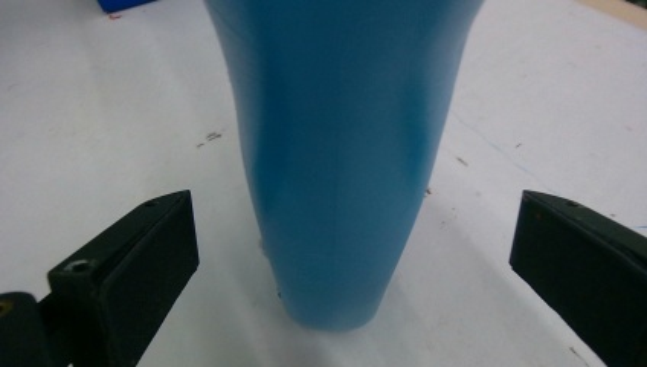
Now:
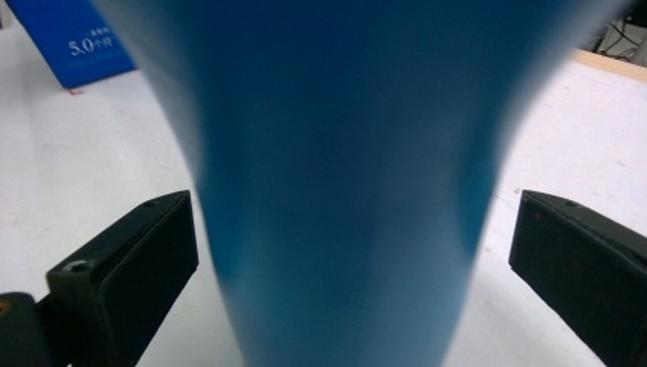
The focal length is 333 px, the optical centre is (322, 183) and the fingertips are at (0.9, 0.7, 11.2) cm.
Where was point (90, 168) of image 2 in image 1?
[133, 91]
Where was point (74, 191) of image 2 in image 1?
[120, 110]
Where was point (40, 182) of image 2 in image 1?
[93, 99]
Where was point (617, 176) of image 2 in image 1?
[619, 140]
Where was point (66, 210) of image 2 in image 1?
[114, 126]
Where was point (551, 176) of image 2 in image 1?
[554, 134]
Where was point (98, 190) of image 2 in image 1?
[141, 110]
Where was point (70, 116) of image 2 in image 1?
[112, 41]
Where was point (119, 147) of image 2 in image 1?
[157, 72]
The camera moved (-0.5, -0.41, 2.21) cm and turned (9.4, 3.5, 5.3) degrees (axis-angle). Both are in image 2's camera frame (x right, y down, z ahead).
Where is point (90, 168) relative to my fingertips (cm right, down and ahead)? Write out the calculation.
Same point in image 1: (133, 91)
Lens distortion: small
With the camera's turn undone = (133, 91) rotated by (-9.4, -3.5, -5.3) degrees = (105, 164)
Shift in x = 105 - 90 = 15 px
Pixels from centre = 105 - 322 = -217 px
Depth = (focal length × move right - pixels from centre × move ahead) / shift = (333 × (-0.5) - (-217) × 2.21) / 15 = (-166.5 - (-479.57)) / 15 = 313.07 / 15 = 20.9 cm
Right of the camera = (x - centre x) × depth / focal length = (90 - 322) × 20.9 / 333 = -14.6 cm
Down from the camera = (y - centre y) × depth / focal length = (168 - 183) × 20.9 / 333 = -0.9 cm
From the fingertips = (right, down, depth) - fingertips = (-14.6, -0.9, 20.9) - (0.9, 0.7, 11.2) = (-15.5, -1.6, 9.7) cm
Between the fingers? no
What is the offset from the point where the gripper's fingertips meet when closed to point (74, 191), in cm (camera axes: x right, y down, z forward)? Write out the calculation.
Same point in image 1: (120, 110)
Lens distortion: small, but the parallax is too slight for a reliable depth
Depth ≈ 19.6 cm
Right of the camera ≈ -14.8 cm
Down from the camera ≈ 0.5 cm
From the fingertips = (right, down, depth) - fingertips = (-14.8, 0.5, 19.6) - (0.9, 0.7, 11.2) = (-15.7, -0.2, 8.4) cm
Between the fingers? no
